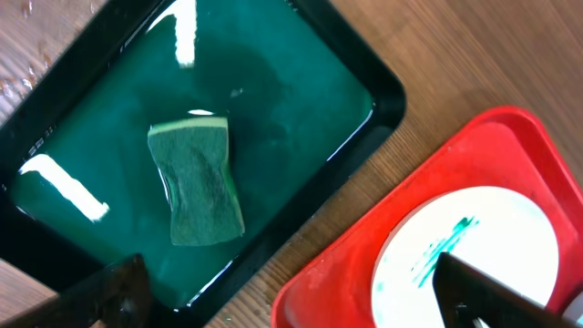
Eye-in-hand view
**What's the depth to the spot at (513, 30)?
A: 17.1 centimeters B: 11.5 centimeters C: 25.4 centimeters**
C

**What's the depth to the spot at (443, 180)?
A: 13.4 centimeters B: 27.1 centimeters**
B

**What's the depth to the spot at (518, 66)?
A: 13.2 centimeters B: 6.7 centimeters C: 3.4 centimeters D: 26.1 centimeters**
D

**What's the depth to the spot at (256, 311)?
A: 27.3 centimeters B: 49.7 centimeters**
A

